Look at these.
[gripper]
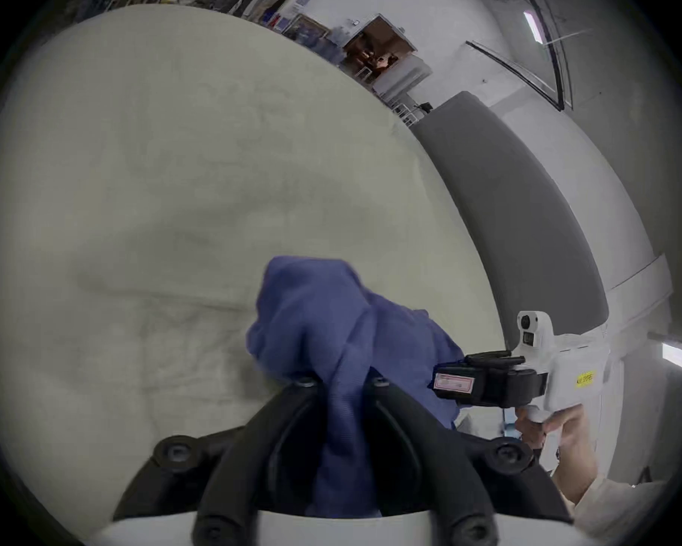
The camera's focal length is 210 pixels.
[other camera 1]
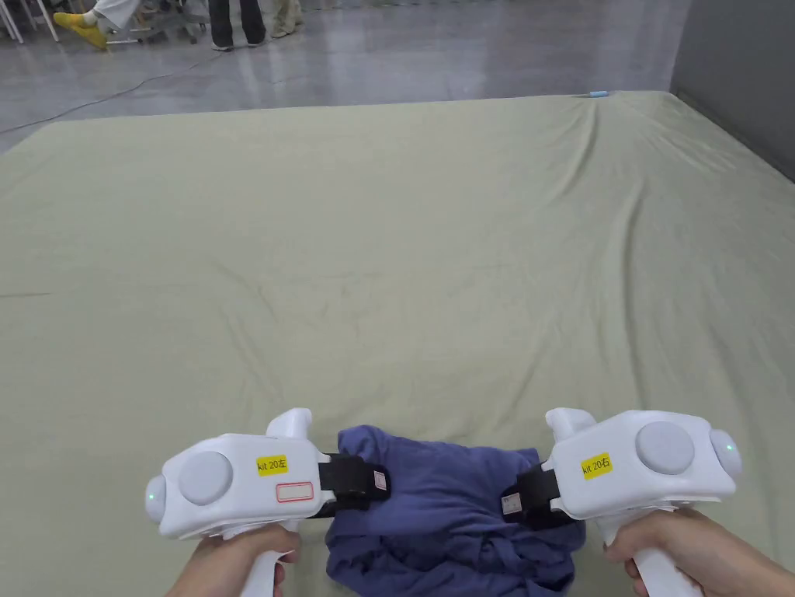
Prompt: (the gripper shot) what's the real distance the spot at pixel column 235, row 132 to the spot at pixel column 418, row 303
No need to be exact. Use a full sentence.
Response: A straight line from the spot at pixel column 235, row 132 to the spot at pixel column 418, row 303 would be 32 cm long.

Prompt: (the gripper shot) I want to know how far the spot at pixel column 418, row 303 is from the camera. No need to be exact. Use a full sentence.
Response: The spot at pixel column 418, row 303 appears at a camera distance of 29 cm.

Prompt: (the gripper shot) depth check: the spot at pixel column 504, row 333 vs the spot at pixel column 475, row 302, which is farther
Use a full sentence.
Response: Of the spot at pixel column 504, row 333 and the spot at pixel column 475, row 302, the more remote from the camera is the spot at pixel column 504, row 333.

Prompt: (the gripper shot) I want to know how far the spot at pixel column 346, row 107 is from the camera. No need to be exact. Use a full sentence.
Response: Along the camera's viewing axis, the spot at pixel column 346, row 107 is 47 cm out.

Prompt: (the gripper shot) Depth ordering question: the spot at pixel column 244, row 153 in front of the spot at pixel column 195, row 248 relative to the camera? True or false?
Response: false

